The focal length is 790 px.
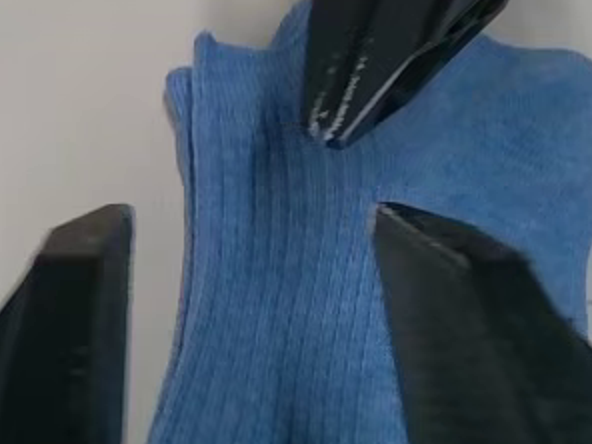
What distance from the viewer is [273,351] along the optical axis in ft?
0.52

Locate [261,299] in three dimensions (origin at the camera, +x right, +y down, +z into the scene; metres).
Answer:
(-0.008, 0.016, 0.166)

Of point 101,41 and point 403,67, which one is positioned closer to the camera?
point 403,67

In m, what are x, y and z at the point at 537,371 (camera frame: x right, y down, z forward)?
(0.019, 0.012, 0.068)

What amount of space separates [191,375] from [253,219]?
39 millimetres

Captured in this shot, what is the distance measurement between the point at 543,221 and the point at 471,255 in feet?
0.35

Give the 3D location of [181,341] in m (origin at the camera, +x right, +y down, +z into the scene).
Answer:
(-0.024, 0.024, 0.163)

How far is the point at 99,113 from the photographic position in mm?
207

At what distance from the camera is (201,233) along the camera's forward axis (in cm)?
17.6

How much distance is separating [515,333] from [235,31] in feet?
0.57

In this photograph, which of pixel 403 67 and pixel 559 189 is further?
pixel 559 189

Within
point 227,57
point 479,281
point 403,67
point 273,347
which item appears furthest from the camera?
point 227,57

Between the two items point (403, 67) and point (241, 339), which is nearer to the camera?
point (403, 67)

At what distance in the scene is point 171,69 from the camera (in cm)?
21.7

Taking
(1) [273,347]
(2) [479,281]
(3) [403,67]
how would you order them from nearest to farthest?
(2) [479,281], (3) [403,67], (1) [273,347]

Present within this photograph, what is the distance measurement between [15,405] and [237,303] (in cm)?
10.1

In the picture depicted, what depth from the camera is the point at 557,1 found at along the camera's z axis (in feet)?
0.78

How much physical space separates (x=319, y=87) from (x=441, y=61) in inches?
0.82

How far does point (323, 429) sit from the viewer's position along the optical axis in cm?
15.0

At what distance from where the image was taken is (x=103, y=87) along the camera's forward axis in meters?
0.21

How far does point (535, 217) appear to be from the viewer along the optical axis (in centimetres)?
18.1

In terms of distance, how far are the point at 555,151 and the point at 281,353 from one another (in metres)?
0.08

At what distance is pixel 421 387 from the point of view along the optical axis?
87 millimetres
